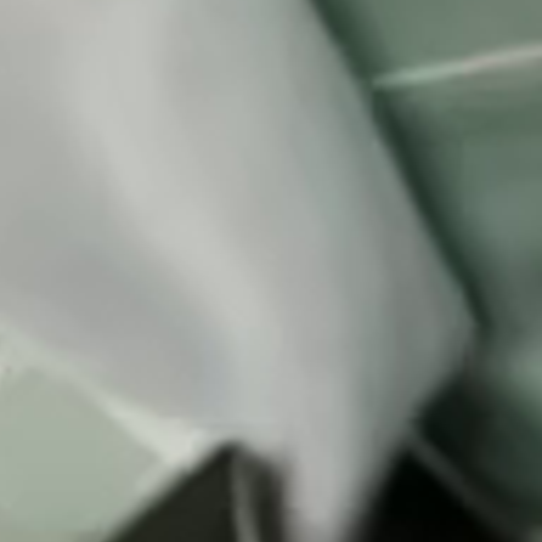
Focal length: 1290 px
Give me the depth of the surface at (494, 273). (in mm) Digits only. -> 162
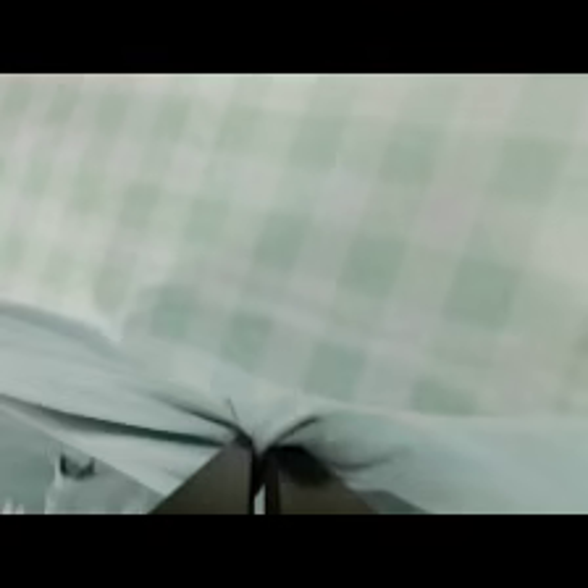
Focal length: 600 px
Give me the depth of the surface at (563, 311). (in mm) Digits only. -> 354
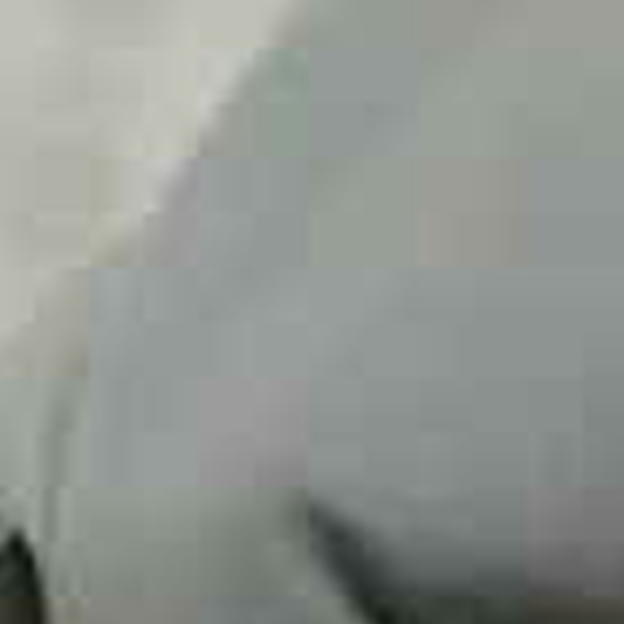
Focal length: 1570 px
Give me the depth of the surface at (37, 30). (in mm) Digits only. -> 527
